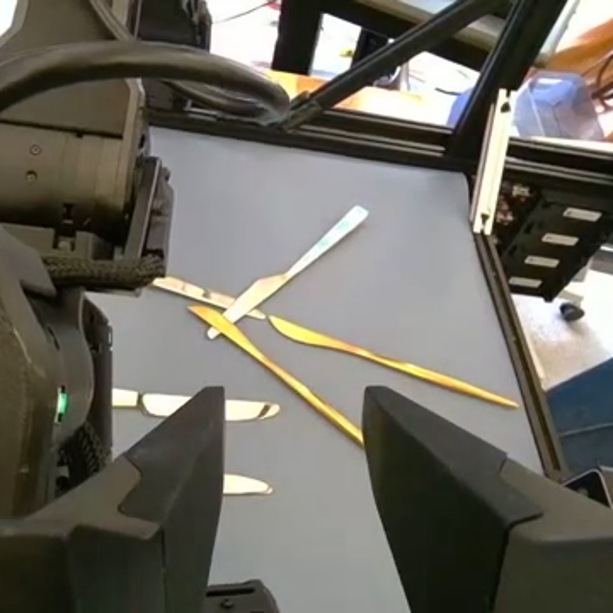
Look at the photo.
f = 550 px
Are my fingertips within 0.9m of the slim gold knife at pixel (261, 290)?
Yes
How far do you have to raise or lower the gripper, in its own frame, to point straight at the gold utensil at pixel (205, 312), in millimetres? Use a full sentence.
The up/down offset of the gold utensil at pixel (205, 312) from the tool axis, in the gripper's own frame, is 107mm down.
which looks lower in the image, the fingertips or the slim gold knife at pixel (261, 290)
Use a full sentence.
In the image, the fingertips appear lower than the slim gold knife at pixel (261, 290).
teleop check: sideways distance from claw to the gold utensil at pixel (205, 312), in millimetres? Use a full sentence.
Centering the tool tip on the gold utensil at pixel (205, 312) calls for a sideways translation of 43mm left.
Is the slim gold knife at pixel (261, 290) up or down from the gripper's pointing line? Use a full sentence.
In the gripper's own frame, pointing straight at the slim gold knife at pixel (261, 290) requires the gripper to move down.
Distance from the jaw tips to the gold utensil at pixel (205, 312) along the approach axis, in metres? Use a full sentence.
The approach depth from the fingertips to the gold utensil at pixel (205, 312) is about 0.35m.
